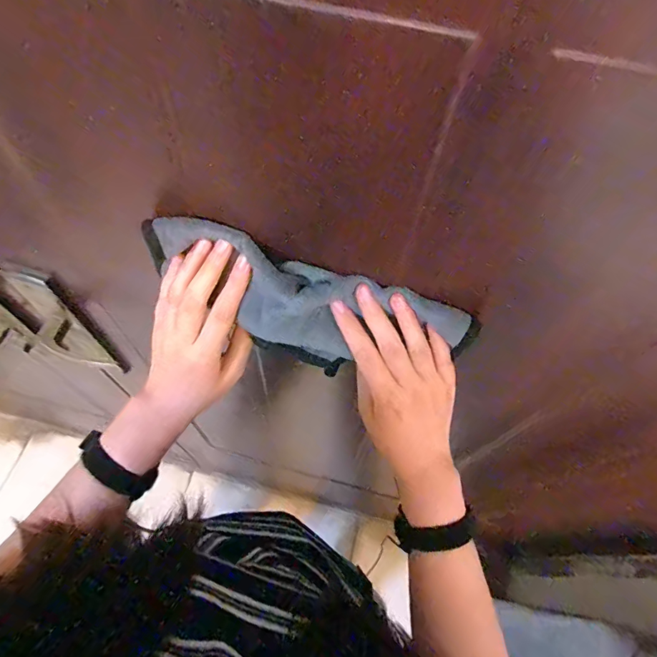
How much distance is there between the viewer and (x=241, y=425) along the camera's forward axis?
5.334 feet

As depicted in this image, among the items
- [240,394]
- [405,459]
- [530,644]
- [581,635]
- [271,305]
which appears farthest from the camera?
[240,394]

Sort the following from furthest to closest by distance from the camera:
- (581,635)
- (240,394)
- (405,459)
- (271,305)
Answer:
(240,394) → (581,635) → (405,459) → (271,305)

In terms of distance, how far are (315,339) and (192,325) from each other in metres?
0.102

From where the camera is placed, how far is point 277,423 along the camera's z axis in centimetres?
165.1

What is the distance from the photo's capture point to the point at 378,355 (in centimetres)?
35.4

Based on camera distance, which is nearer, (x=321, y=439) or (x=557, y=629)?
(x=557, y=629)

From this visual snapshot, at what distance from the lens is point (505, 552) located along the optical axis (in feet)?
2.977

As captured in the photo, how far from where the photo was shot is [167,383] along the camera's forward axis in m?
0.388

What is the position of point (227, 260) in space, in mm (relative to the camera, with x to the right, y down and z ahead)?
(-80, -54, 338)

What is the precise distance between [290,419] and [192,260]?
4.525 ft

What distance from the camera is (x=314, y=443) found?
5.462 ft

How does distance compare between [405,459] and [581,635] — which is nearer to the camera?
[405,459]

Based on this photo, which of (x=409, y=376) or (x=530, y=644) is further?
(x=530, y=644)

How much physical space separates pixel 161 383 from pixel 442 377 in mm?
251

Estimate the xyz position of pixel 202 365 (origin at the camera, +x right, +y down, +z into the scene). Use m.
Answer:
(-0.110, 0.032, 0.374)

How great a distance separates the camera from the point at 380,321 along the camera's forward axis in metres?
0.346

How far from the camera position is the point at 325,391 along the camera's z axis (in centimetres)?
167.4

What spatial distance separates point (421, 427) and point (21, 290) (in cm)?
50.5

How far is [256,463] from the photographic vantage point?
5.346 ft

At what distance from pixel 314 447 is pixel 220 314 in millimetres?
1390

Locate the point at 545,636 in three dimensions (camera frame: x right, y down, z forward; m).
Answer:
(0.382, 0.542, 0.757)

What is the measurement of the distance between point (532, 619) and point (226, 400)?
3.747ft
